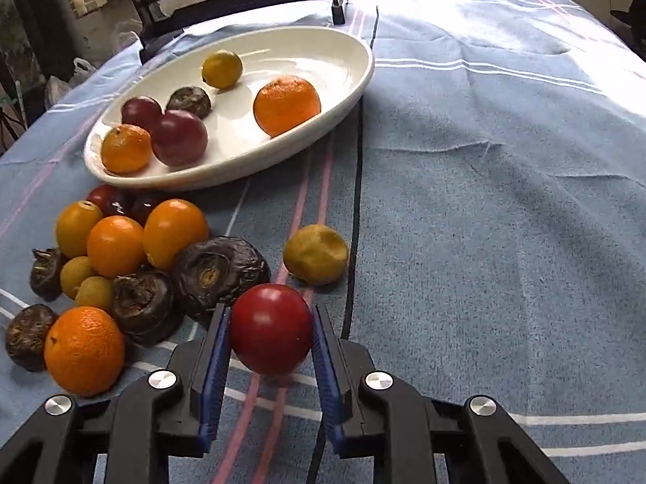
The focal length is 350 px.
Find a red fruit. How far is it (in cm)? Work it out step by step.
Pixel: (179, 135)
Endpoints: (163, 162), (195, 116)
Size in pixels = sqrt((195 - 163)^2 + (162 - 116)^2) = 56 px
Real size ≈ 4.0 cm
Depth = focal length * real size / size in pixels = 350 * 4.0 / 56 = 25.0 cm
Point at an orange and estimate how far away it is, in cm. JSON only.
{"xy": [85, 345], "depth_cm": 13.1}
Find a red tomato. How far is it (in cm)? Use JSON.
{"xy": [271, 327], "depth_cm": 10.9}
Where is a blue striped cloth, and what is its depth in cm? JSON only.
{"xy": [526, 192], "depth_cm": 15.3}
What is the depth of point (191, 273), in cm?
15.8
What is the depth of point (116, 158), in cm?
24.3
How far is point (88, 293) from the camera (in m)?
0.17
